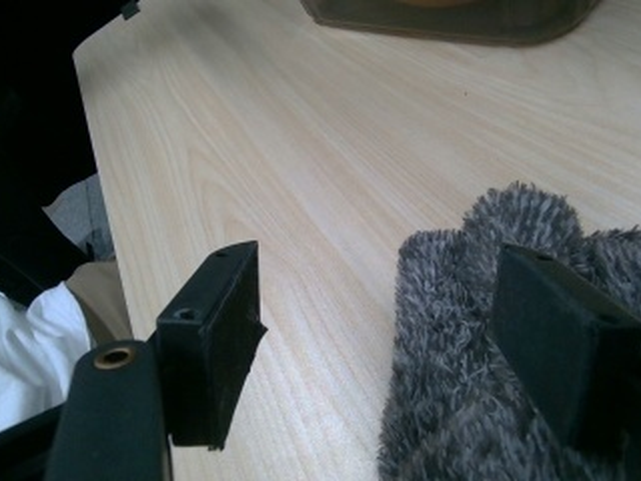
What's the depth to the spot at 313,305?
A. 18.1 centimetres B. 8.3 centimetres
A
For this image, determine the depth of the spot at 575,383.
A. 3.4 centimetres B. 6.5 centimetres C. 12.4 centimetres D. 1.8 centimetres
B
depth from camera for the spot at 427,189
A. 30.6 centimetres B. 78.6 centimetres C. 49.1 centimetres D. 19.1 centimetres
D
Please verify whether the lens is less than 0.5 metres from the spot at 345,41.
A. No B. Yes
B
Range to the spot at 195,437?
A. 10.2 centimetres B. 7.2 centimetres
B
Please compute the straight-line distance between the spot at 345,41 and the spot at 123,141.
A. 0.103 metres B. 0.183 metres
B
